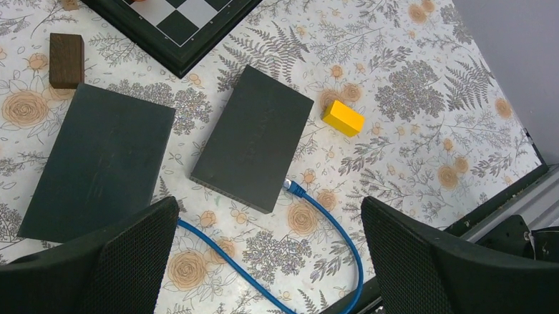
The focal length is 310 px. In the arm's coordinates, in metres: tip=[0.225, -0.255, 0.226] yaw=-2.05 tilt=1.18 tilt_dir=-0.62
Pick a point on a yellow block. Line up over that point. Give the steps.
Yellow block: pixel (342, 117)
Where the gripper would land: (208, 228)
Offset right in the image: about 0.164 m
Offset up in the image: about 0.148 m
Image right, in the arm's axes = (cos(yaw), sin(yaw)) = (cos(-2.05), sin(-2.05)) = (-0.461, -0.887)
Image up, in the arm's axes = (-sin(yaw), cos(yaw)) = (0.887, -0.461)
Move = offset right * image right + offset up * image up = 0.164 * (-0.461, -0.887) + 0.148 * (0.887, -0.461) = (0.056, -0.214) m
Target = tip + move = (0.225, -0.255) + (0.056, -0.214) = (0.281, -0.469) m
Distance to move = sqrt(0.056^2 + (-0.214)^2) = 0.221 m
Lined up before the move (within 0.02 m)? 0.221 >= 0.02, so no
